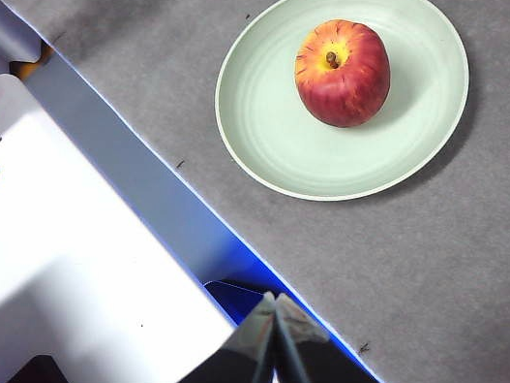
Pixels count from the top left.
The straight-line distance between the apple at (342, 76) and the pale green plate at (305, 158) is 7.8 centimetres.
From where the picture was taken, the pale green plate is about 36.2 centimetres away.
The apple has a width of 6.7 centimetres.
